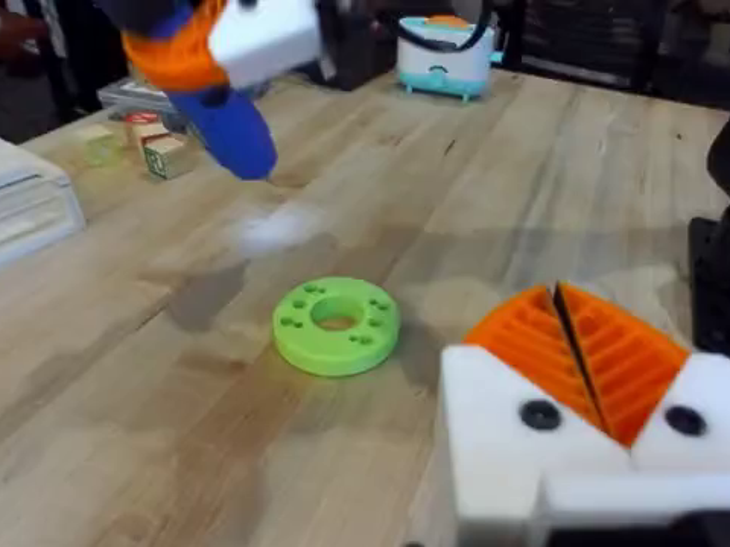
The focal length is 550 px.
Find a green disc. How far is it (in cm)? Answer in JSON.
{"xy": [335, 316], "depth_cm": 40.5}
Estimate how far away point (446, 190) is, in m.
0.58
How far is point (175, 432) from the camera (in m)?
0.33
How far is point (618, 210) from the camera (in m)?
0.58
